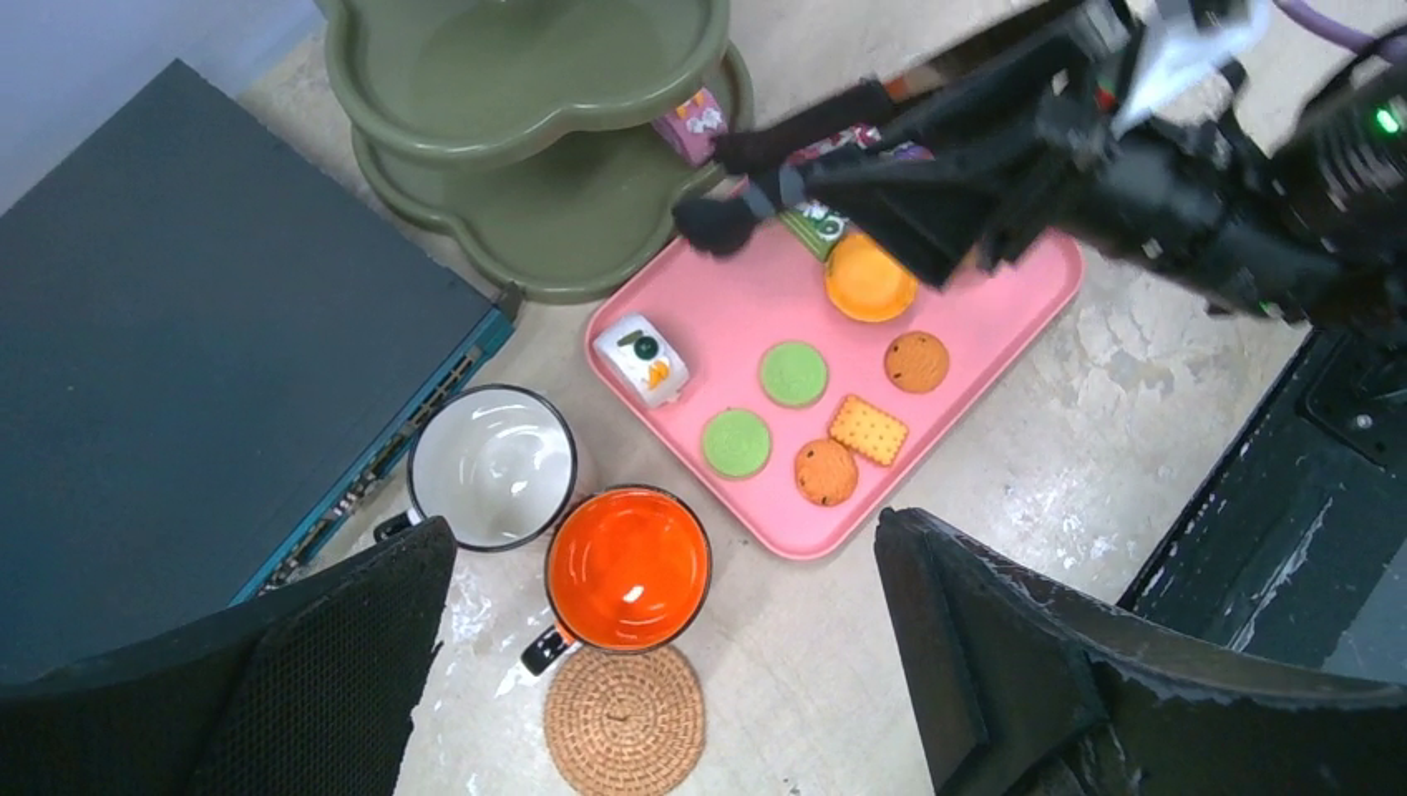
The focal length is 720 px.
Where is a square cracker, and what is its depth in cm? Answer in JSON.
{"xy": [866, 430], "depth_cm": 46.9}
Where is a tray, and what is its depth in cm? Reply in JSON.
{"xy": [735, 305], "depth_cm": 49.2}
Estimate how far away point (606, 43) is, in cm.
38.2
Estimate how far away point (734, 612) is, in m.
0.452
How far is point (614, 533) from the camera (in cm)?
40.3
